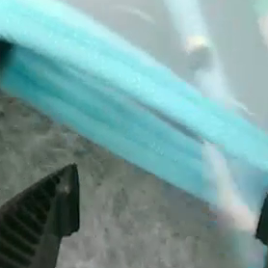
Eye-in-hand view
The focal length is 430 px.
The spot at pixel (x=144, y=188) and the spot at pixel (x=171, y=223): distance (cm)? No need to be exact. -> 2 cm.
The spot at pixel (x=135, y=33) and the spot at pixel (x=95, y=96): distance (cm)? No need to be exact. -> 5 cm.
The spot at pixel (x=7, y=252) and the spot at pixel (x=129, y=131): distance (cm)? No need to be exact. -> 9 cm.
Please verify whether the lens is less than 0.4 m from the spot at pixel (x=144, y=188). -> Yes.
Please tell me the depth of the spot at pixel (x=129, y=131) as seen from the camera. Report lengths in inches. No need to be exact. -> 7 in.
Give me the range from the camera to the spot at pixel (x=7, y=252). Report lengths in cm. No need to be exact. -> 9 cm.
